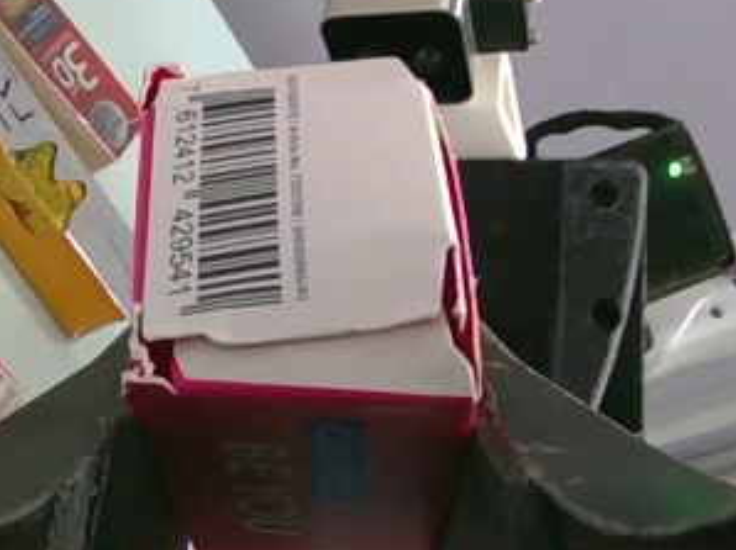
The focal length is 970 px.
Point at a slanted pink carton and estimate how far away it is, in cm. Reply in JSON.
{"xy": [302, 383], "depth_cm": 8.2}
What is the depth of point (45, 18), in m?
0.553
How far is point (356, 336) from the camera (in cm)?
8.5
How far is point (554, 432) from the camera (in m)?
0.087
